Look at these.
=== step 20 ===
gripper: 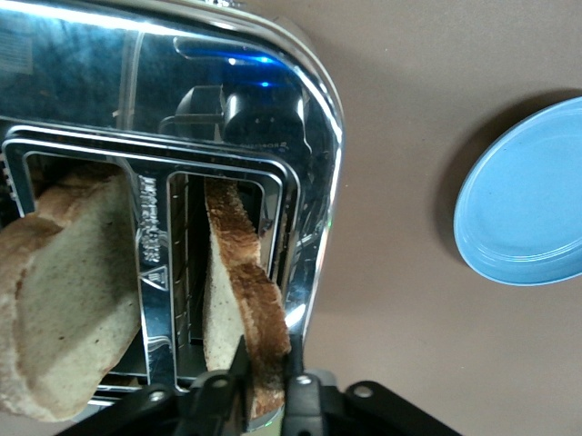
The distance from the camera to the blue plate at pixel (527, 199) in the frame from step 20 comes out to 0.34m.
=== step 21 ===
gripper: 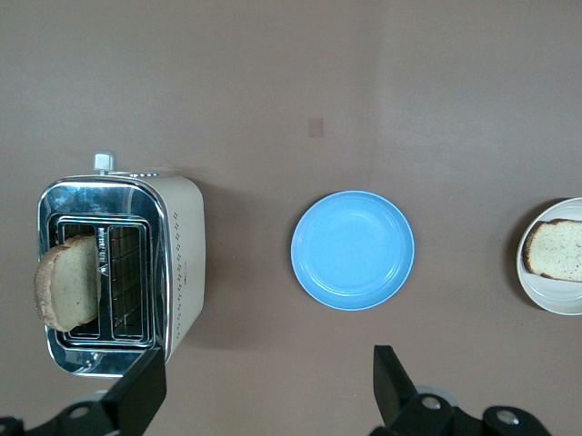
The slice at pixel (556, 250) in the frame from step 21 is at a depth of 0.57m.
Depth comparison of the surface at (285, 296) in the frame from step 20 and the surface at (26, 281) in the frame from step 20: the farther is the surface at (285, 296) in the frame from step 20.
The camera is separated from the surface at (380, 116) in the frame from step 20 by 0.30m.
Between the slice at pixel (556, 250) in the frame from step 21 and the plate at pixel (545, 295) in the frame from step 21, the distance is 0.08m.
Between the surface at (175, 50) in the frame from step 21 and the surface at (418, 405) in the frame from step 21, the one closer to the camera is the surface at (418, 405) in the frame from step 21.
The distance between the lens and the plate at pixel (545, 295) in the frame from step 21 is 0.59m.
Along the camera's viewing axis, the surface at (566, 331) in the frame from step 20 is 0.45m out.
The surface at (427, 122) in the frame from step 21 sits 0.56m from the camera.
